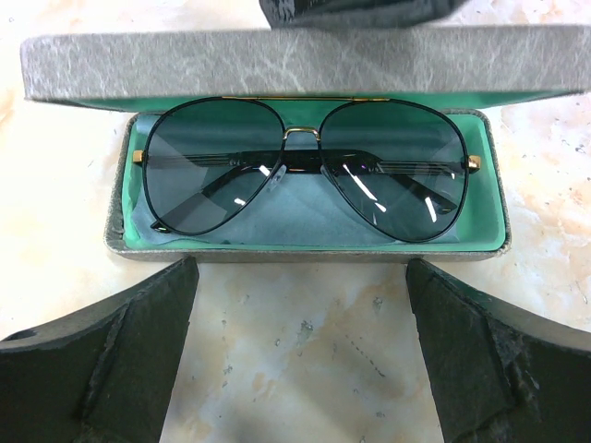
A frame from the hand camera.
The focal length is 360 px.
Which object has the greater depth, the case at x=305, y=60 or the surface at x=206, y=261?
It's the surface at x=206, y=261.
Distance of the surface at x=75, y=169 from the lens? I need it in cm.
Close to 17.1 centimeters.
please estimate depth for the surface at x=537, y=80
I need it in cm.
The camera is 9.4 centimeters from the surface at x=537, y=80.
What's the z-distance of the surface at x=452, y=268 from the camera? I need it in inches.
That's 6.0 inches.
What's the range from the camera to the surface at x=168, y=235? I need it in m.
Somewhere near 0.148 meters.
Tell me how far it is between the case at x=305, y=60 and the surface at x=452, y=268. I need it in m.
That's roughly 0.106 meters.
